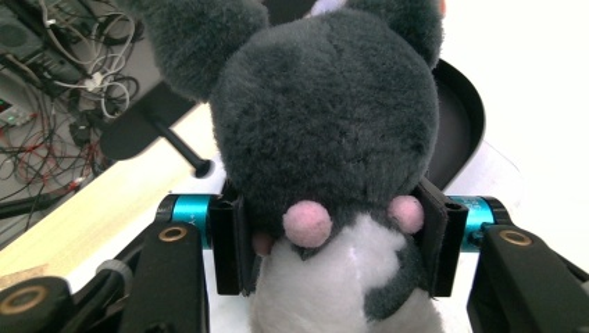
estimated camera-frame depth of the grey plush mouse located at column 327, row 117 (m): 0.056
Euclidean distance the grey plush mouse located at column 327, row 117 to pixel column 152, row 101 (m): 0.105
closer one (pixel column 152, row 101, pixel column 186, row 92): pixel column 186, row 92
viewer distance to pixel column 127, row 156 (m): 0.141
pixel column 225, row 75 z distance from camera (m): 0.065
